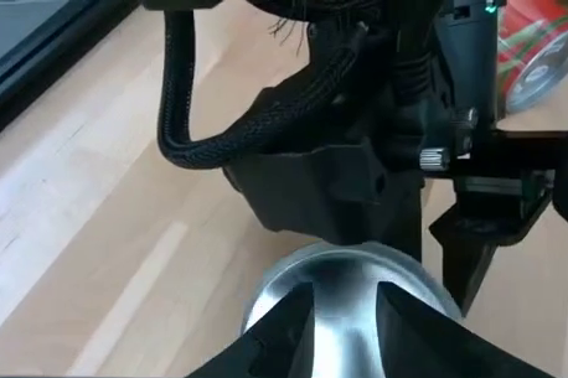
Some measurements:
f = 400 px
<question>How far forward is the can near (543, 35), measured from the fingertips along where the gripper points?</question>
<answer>For the fingertips to be even with the can near (543, 35), the arm must advance 0.192 metres.</answer>
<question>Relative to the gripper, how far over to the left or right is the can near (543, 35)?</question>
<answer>The lateral move that lines the hand up with the can near (543, 35) is 0.145 metres to the right.</answer>
